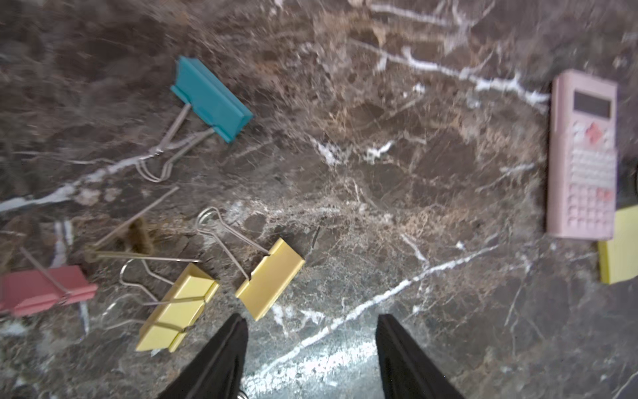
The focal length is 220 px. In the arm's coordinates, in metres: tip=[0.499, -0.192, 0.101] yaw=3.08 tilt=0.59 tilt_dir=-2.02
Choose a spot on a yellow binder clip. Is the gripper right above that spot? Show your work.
Yellow binder clip: at (262, 287)
Spot straight below the gripper: (288, 281)
Offset right in the picture ≈ -0.018 m
Offset up in the picture ≈ -0.004 m
Picture right, in the arm's axes = (cos(yaw), sin(yaw)) = (cos(3.08), sin(3.08)) = (-0.998, 0.062)
Picture up, in the arm's axes = (-sin(yaw), cos(yaw)) = (-0.062, -0.998)
Move = offset right * picture right + offset up * picture up = -0.018 * (-0.998, 0.062) + (-0.004) * (-0.062, -0.998) = (0.018, 0.003) m
Goal = tip + move = (0.499, -0.192) + (0.018, 0.003) = (0.517, -0.189) m
Distance to move = sqrt(0.018^2 + 0.003^2) = 0.018 m
Lined up (within 0.02 m)? 0.018 < 0.02, so yes
